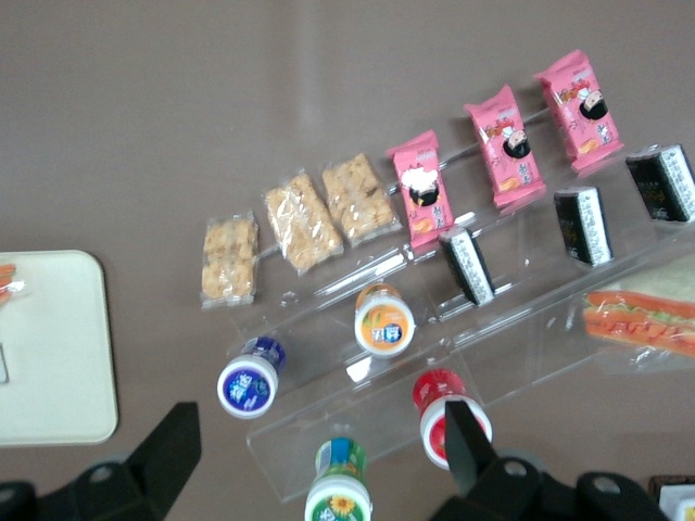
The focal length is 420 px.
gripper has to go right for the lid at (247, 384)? No.
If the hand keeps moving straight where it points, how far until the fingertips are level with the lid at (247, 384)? About 9.0 in along the axis.
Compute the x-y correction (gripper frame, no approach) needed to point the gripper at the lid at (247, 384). Move 3.6 in left and 3.7 in down.
